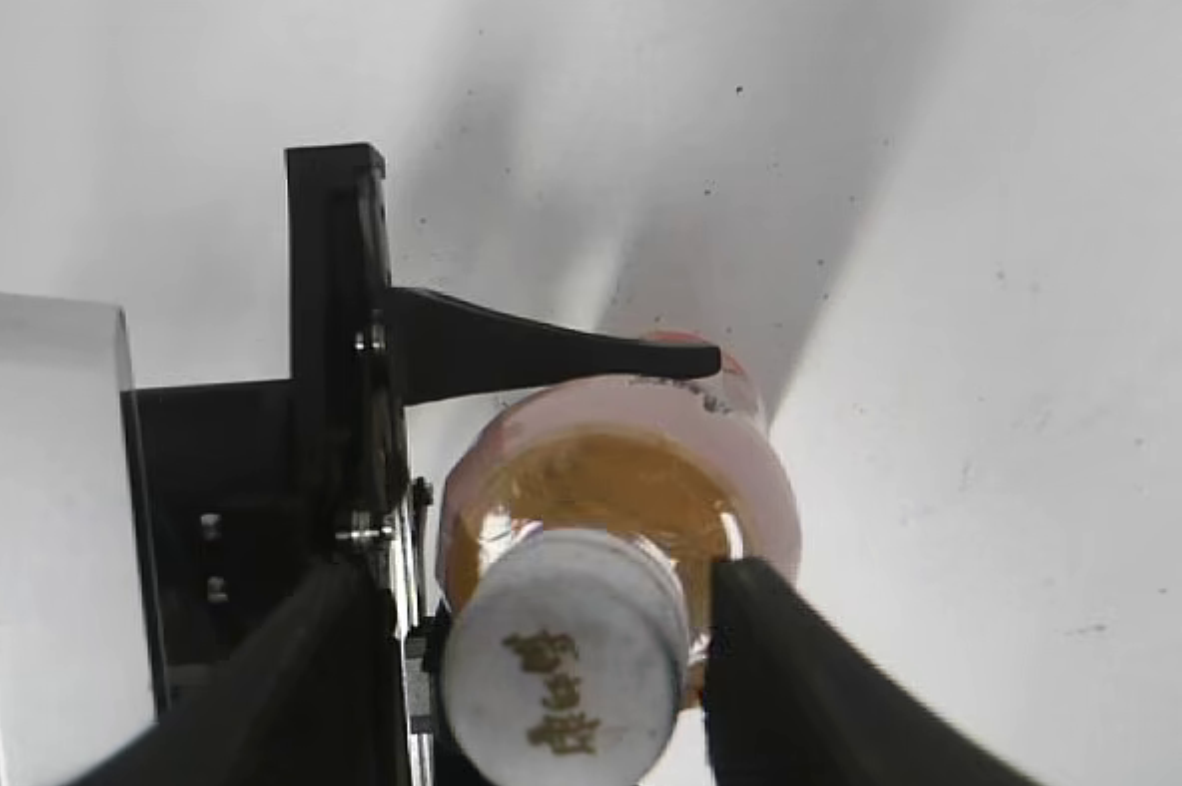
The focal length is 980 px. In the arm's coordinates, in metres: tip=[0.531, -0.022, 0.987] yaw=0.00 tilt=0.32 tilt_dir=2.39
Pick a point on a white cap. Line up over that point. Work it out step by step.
White cap: pixel (564, 667)
Where the gripper would land: (538, 635)
Gap right in the image ≈ 0.006 m
Gap up in the image ≈ 0.004 m
Image right, in the arm's axes = (cos(yaw), sin(yaw)) = (cos(0.00), sin(0.00)) = (1.000, 0.000)
Image up, in the arm's axes = (-sin(yaw), cos(yaw)) = (0.000, 1.000)
Move = gap right × image right + gap up × image up = 0.006 × (1.000, 0.000) + 0.004 × (0.000, 1.000) = (0.006, 0.004) m
Target = tip + move = (0.531, -0.022) + (0.006, 0.004) = (0.537, -0.018) m
Length of the move = √(0.006² + 0.004²) = 0.007 m
Lined up already (within 0.02 m)? 0.007 < 0.02, so yes
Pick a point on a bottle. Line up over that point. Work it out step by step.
Bottle: pixel (593, 505)
Where the gripper would land: (538, 635)
Gap right in the image ≈ 0.002 m
Gap up in the image ≈ 0.010 m
Image right, in the arm's axes = (cos(yaw), sin(yaw)) = (cos(0.00), sin(0.00)) = (1.000, 0.000)
Image up, in the arm's axes = (-sin(yaw), cos(yaw)) = (0.000, 1.000)
Move = gap right × image right + gap up × image up = 0.002 × (1.000, 0.000) + 0.010 × (0.000, 1.000) = (0.002, 0.010) m
Target = tip + move = (0.531, -0.022) + (0.002, 0.010) = (0.533, -0.012) m
Length of the move = √(0.002² + 0.010²) = 0.010 m
Lined up already (within 0.02 m)? 0.010 < 0.02, so yes
